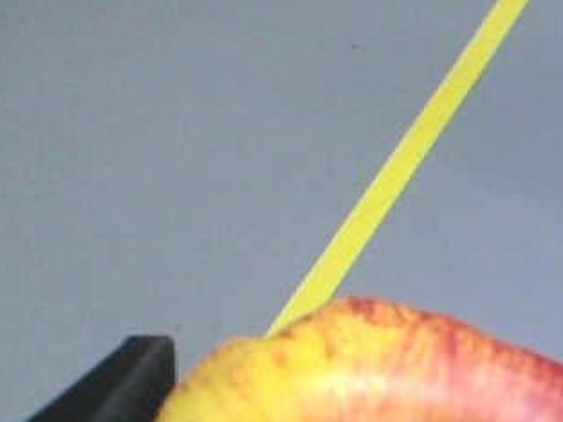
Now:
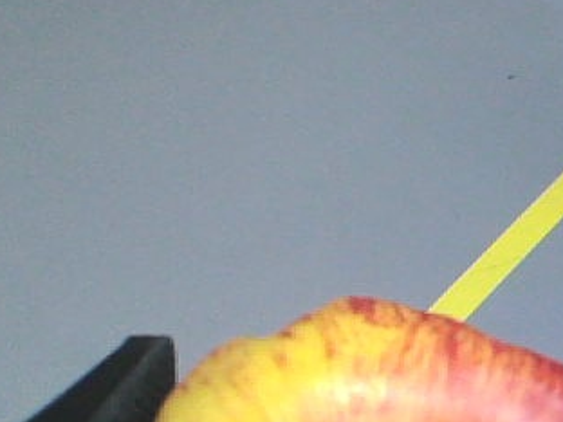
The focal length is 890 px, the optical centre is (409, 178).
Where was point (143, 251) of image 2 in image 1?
[33, 266]
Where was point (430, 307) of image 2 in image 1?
[323, 255]
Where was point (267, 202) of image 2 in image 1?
[148, 198]
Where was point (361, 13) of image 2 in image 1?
[202, 15]
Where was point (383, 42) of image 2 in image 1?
[229, 37]
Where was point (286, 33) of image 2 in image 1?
[132, 45]
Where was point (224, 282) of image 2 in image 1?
[122, 276]
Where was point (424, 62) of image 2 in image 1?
[272, 47]
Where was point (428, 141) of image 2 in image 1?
[290, 115]
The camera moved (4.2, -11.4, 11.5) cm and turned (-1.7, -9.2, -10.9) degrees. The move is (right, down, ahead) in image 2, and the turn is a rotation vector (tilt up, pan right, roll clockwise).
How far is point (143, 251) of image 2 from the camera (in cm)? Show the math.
In image 1: (33, 266)
Lens distortion: small
Corrected for the turn = (33, 266) rotated by (1.7, 9.2, 10.9) degrees = (185, 180)
Shift in y = 180 - 251 = -71 px
Pixels from centre = 180 - 178 = 2 px
Depth = (focal length * move down - pixels from centre * move ahead) / shift = (890 * (-11.4) - 2 * 11.5) / (-71) = (-10146 - 23) / (-71) = -10169 / (-71) = 143.2 cm
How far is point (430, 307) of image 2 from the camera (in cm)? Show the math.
In image 1: (323, 255)
Lens distortion: small
Corrected for the turn = (323, 255) rotated by (1.7, 9.2, 10.9) degrees = (455, 224)
Shift in y = 224 - 307 = -83 px
Pixels from centre = 224 - 178 = 46 px
Depth = (focal length * move down - pixels from centre * move ahead) / shift = (890 * (-11.4) - 46 * 11.5) / (-83) = (-10146 - 529) / (-83) = -10675 / (-83) = 128.6 cm
